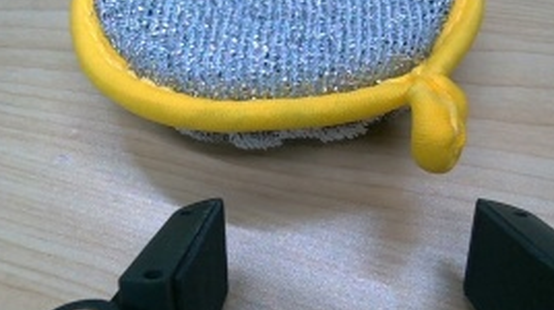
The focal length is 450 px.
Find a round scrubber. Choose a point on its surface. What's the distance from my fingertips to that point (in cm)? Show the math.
Where the fingertips would meet: pixel (346, 242), depth ≈ 11.2 cm
Round scrubber: pixel (259, 56), depth ≈ 10.5 cm
Ahead = object depth - fingertip depth = 10.5 - 11.2 = -0.7 cm
Right of the fingertips ≈ -2.1 cm
Down from the fingertips ≈ -4.4 cm
Distance = √(ahead² + right² + down²) = √((-0.7)² + (-2.1)² + (-4.4)²) = 4.9 cm
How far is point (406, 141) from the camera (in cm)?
13.0
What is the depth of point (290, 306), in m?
0.107
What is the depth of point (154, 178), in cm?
12.4
